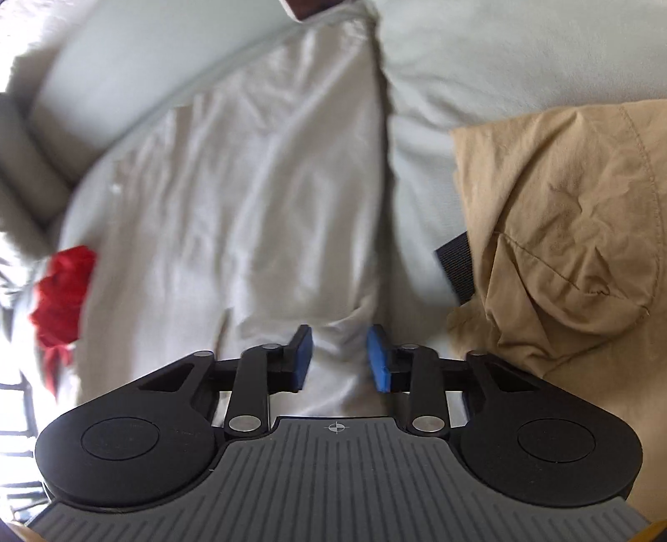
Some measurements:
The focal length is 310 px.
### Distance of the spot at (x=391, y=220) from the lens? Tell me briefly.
From the viewpoint of this photo, the spot at (x=391, y=220) is 0.18 m away.

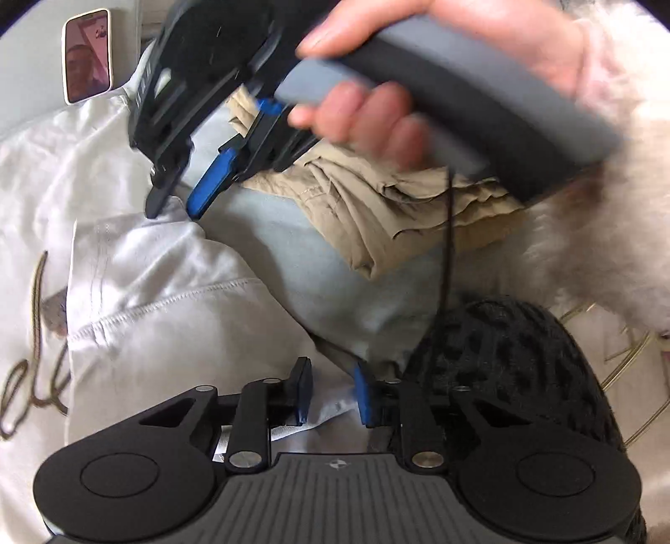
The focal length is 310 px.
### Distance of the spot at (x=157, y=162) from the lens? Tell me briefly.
From the viewpoint of this photo, the spot at (x=157, y=162) is 0.13 m away.

